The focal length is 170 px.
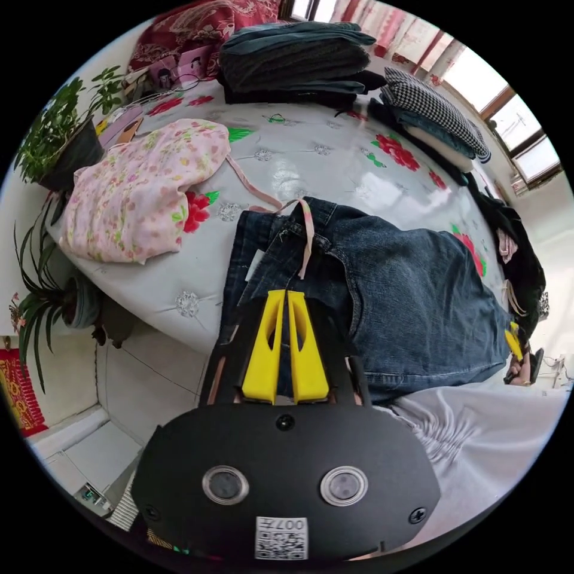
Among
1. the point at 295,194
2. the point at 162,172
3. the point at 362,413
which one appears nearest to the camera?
the point at 362,413

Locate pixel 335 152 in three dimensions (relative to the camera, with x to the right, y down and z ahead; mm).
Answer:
(110, -329, 309)

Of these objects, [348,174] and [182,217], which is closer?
[182,217]

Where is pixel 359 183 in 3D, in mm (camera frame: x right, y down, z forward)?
(153, -234, 303)

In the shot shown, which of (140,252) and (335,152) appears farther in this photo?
(335,152)

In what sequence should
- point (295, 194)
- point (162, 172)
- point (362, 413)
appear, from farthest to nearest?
point (295, 194), point (162, 172), point (362, 413)

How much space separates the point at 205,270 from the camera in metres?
0.23

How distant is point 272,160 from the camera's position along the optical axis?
283 millimetres

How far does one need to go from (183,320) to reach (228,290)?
88 mm

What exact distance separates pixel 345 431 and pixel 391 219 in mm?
382

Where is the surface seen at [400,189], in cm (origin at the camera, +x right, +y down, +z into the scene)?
(28.3, -25.9, 32.3)

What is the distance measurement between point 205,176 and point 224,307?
224 millimetres

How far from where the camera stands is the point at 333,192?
0.946 ft

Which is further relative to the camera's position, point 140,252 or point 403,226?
point 403,226

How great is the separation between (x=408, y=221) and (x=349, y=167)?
0.18 m

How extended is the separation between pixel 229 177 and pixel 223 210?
78 millimetres

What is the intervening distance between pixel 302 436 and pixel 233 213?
29.5 centimetres

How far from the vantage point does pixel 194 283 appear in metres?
0.23

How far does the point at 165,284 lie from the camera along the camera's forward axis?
0.22 metres

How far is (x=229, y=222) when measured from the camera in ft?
0.83

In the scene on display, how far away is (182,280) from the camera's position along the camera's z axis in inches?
8.88

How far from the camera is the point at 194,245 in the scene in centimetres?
23.7

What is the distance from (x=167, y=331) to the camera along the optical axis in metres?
0.23
